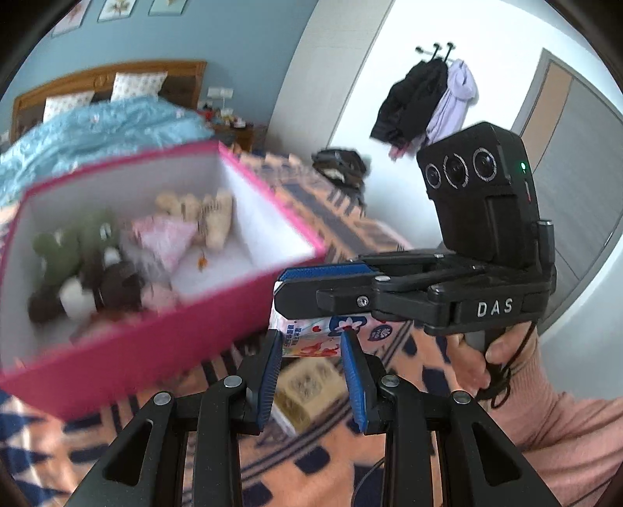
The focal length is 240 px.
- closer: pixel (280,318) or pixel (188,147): Pixel (280,318)
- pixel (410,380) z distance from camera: 0.262 m
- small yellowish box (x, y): (303,393)
